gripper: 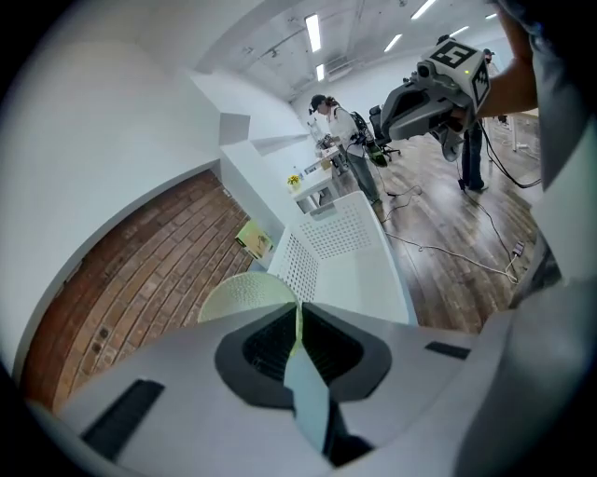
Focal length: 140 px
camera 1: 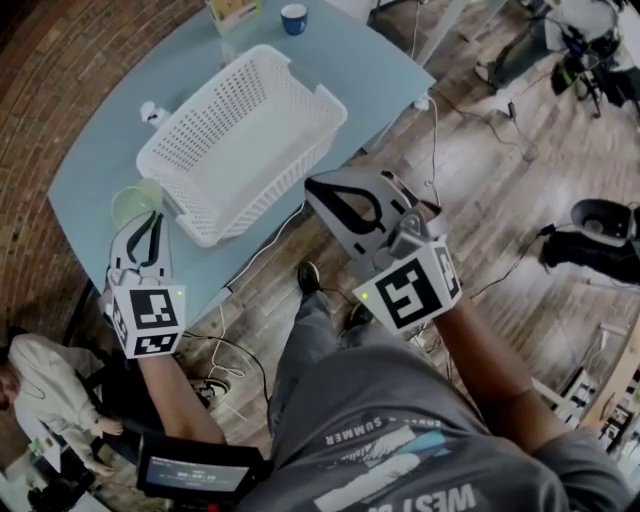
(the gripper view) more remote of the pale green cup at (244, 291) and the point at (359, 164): The point at (359, 164).
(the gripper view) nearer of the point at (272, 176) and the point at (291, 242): The point at (291, 242).
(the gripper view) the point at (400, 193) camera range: 1.7 m.
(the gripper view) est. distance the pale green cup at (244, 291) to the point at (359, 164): 1.9 m.
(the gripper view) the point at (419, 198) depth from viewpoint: 1.4 m.
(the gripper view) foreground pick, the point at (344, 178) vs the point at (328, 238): The point at (328, 238).
